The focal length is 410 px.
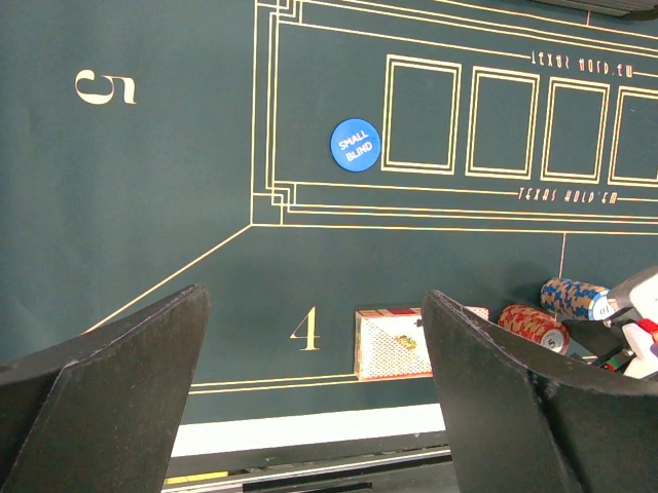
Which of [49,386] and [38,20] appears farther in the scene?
[38,20]

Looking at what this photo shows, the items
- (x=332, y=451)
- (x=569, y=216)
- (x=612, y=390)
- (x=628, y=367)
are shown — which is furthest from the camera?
(x=569, y=216)

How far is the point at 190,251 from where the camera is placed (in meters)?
0.36

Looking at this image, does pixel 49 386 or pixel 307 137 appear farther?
pixel 307 137

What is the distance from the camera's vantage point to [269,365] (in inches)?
15.32

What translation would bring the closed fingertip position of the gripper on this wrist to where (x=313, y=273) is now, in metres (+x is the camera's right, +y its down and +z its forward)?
(-0.008, 0.005, 0.237)

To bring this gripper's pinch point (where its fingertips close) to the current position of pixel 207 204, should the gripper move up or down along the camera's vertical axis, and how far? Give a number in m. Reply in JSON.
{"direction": "up", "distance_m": 0.058}

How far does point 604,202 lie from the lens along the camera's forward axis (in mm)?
457

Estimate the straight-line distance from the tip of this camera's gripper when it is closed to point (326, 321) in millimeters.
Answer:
253

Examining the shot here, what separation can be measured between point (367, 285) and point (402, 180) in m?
0.11

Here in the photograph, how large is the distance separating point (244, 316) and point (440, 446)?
0.27m

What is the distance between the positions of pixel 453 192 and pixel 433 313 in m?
0.30

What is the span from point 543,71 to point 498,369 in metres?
0.44

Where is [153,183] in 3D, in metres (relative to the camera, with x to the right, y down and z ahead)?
(-0.148, -0.058, 0.343)

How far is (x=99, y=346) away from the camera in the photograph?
8.9 cm

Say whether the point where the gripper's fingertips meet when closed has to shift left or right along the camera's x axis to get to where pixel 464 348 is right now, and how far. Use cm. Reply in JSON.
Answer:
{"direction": "right", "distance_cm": 4.1}

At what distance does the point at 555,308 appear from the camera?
0.43m

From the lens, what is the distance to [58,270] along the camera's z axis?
0.33 m

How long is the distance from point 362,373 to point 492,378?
1.042 feet

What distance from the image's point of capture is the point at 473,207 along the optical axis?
418mm

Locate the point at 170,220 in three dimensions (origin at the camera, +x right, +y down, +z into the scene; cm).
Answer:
(-13.6, -2.7, 35.0)

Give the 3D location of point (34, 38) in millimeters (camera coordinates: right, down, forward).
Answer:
(-226, -165, 309)

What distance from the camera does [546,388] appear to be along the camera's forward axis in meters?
0.07

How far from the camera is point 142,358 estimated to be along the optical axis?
9.9cm

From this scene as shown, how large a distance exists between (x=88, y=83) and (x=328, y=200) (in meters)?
0.22

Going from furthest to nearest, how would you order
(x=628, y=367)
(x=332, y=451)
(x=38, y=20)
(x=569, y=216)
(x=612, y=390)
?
1. (x=569, y=216)
2. (x=332, y=451)
3. (x=38, y=20)
4. (x=628, y=367)
5. (x=612, y=390)

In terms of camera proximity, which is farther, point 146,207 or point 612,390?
point 146,207
